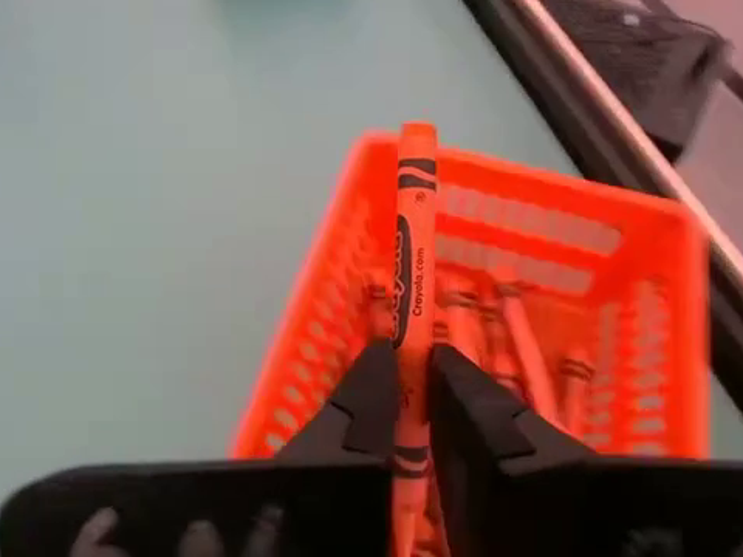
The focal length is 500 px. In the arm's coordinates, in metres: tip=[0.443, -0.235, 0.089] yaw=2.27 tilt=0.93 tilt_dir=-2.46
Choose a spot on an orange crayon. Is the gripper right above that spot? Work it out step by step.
Orange crayon: at (414, 232)
Spot straight below the gripper: (416, 366)
Gap right in the picture ≈ -0.002 m
Gap up in the picture ≈ 0.018 m
Picture right, in the arm's axes = (cos(yaw), sin(yaw)) = (cos(2.27), sin(2.27)) = (-0.644, 0.765)
Picture up, in the arm's axes = (-sin(yaw), cos(yaw)) = (-0.765, -0.644)
Move = gap right × picture right + gap up × picture up = -0.002 × (-0.644, 0.765) + 0.018 × (-0.765, -0.644) = (-0.012, -0.013) m
Target = tip + move = (0.443, -0.235) + (-0.012, -0.013) = (0.431, -0.248) m
Distance to move = √((-0.012)² + (-0.013)²) = 0.018 m
Lined up (within 0.02 m)? 0.018 < 0.02, so yes
